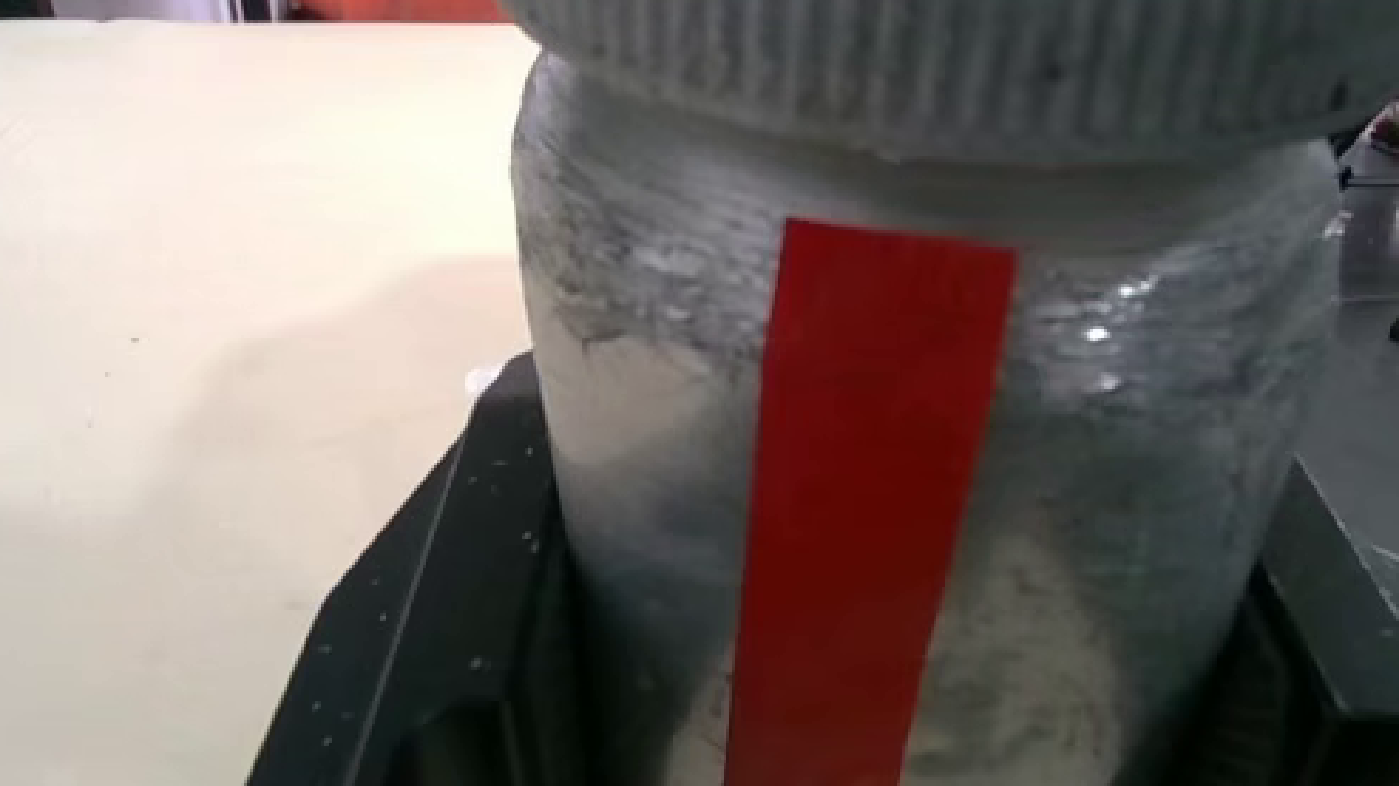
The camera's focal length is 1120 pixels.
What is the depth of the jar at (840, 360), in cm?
6.2
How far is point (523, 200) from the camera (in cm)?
6.2
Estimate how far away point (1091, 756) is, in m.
0.064
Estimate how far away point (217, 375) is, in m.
0.315
